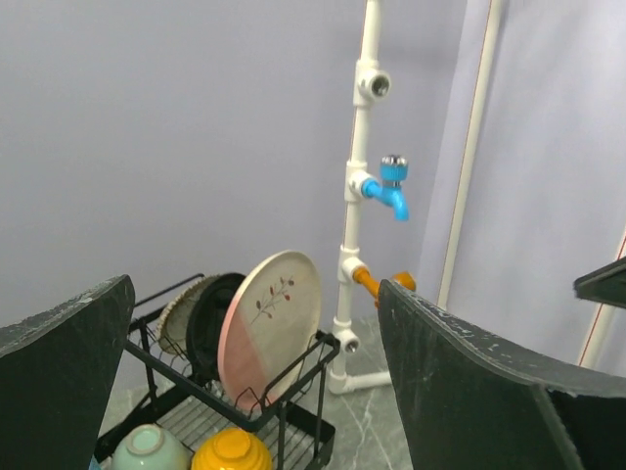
### the surface at x=13, y=372 or the surface at x=487, y=66 nearer to camera
Reply in plain English.
Of the two, the surface at x=13, y=372 and the surface at x=487, y=66, the one nearest the camera is the surface at x=13, y=372.

### Can you measure the surface at x=13, y=372 to the surface at x=487, y=66, in centimeters? Reply in plain English.
distance from the surface at x=13, y=372 to the surface at x=487, y=66 is roughly 102.5 centimeters

### nearer the camera? the surface at x=244, y=48 or the surface at x=63, y=104
Reply in plain English.
Measured from the camera, the closer of the surface at x=244, y=48 and the surface at x=63, y=104 is the surface at x=63, y=104.

### Please identify which of the surface at x=245, y=186 and the surface at x=95, y=54 is nearest the camera. Reply in plain English.
The nearer to the camera, of the surface at x=245, y=186 and the surface at x=95, y=54, is the surface at x=95, y=54.

### How far from the camera would you say the surface at x=579, y=158 is, in centimeters? Reply in plain English.
In this image, the depth of the surface at x=579, y=158 is roughly 81.5 centimeters.

### In three-dimensional space, how far apart are the surface at x=95, y=54 and the surface at x=579, y=158, in centimeters? Reply in plain English.
The distance from the surface at x=95, y=54 to the surface at x=579, y=158 is 84.9 centimeters.

